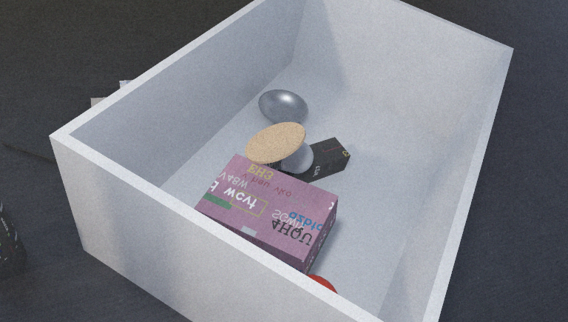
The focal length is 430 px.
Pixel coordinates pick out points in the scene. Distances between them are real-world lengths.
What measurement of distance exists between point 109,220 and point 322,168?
0.358 meters

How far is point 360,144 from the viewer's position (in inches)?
32.31

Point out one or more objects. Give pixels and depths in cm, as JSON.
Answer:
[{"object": "box", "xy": [271, 211], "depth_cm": 51.6}, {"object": "coaster", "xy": [275, 143], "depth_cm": 57.0}, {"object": "bowl", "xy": [282, 106], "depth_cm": 84.7}]

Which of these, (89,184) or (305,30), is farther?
(305,30)

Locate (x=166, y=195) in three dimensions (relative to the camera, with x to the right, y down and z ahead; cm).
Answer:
(-11.0, 3.2, 40.0)

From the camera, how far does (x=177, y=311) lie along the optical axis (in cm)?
54.9

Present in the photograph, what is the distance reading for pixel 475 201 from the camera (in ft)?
2.559

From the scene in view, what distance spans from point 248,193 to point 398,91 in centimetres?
47.9

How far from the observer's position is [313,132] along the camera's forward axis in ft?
2.686

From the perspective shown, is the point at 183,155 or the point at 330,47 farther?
the point at 330,47

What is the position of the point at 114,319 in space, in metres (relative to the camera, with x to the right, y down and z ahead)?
(-0.209, 0.195, 0.529)

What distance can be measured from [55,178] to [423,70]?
67.0 cm

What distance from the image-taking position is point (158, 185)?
0.662 metres

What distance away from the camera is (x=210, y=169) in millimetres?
711

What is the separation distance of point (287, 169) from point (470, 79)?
1.312 feet

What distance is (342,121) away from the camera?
85.7 cm

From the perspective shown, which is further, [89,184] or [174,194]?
[174,194]

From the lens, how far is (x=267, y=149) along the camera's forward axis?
564 millimetres
